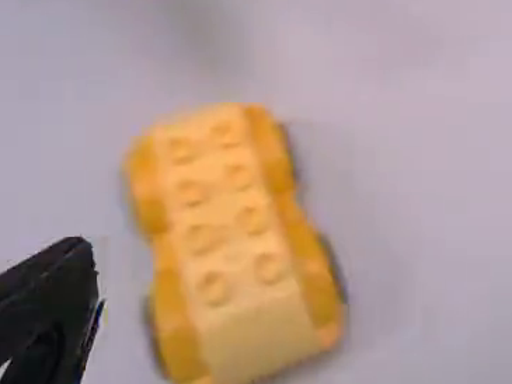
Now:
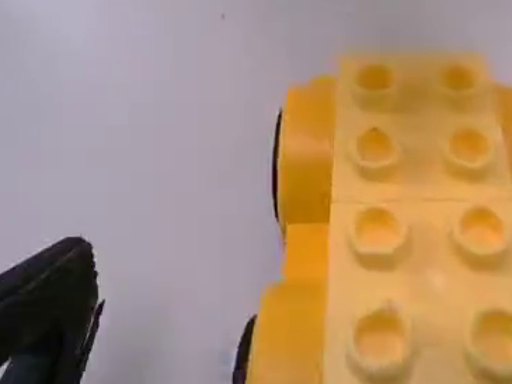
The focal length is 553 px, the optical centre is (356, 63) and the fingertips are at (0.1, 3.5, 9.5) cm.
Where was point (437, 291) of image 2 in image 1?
[233, 255]
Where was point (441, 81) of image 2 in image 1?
[214, 135]
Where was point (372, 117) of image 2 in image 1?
[180, 170]
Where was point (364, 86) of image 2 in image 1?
[171, 152]
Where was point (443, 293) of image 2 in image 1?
[237, 255]
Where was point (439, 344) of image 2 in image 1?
[241, 277]
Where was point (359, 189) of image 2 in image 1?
[183, 216]
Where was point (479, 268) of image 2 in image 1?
[252, 236]
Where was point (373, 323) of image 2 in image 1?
[206, 281]
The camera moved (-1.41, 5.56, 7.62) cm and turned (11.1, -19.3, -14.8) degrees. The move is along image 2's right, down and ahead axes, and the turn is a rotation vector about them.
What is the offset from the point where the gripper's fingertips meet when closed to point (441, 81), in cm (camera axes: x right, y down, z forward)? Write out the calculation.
Same point in image 1: (214, 135)
Lens distortion: small
With the camera's turn undone = (214, 135) rotated by (-11.1, 19.3, 14.8) degrees = (372, 228)
Parallax in y = 228 − 81 = 147 px
Pixels from centre = 228 − 63 = 165 px
Depth = (focal length × move down − pixels from centre × move ahead) ÷ parallax = (553 × 5.56 − 165 × 7.62) ÷ 147 = (3074.68 − 1257.3) ÷ 147 = 1817.38 ÷ 147 = 12.4 cm
Right of the camera = (x − centre x) × depth ÷ focal length = (441 − 356) × 12.4 ÷ 553 = 1.9 cm
Down from the camera = (y − centre y) × depth ÷ focal length = (81 − 63) × 12.4 ÷ 553 = 0.4 cm
Offset = (right, down, depth) − fingertips = (1.9, 0.4, 12.4) − (0.1, 3.5, 9.5) = (1.8, -3.1, 2.9) cm
Between the fingers? no
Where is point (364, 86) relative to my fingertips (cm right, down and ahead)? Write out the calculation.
Same point in image 1: (171, 152)
Lens distortion: small
With the camera's turn undone = (171, 152) rotated by (-11.1, 19.3, 14.8) degrees = (329, 231)
Parallax in y = 231 − 86 = 145 px
Pixels from centre = 231 − 63 = 168 px
Depth = (focal length × move down − pixels from centre × move ahead) ÷ parallax = (553 × 5.56 − 168 × 7.62) ÷ 145 = (3074.68 − 1280.16) ÷ 145 = 1794.52 ÷ 145 = 12.4 cm
Right of the camera = (x − centre x) × depth ÷ focal length = (364 − 356) × 12.4 ÷ 553 = 0.2 cm
Down from the camera = (y − centre y) × depth ÷ focal length = (86 − 63) × 12.4 ÷ 553 = 0.5 cm
Offset = (right, down, depth) − fingertips = (0.2, 0.5, 12.4) − (0.1, 3.5, 9.5) = (0.1, -3.0, 2.9) cm
Between the fingers? no
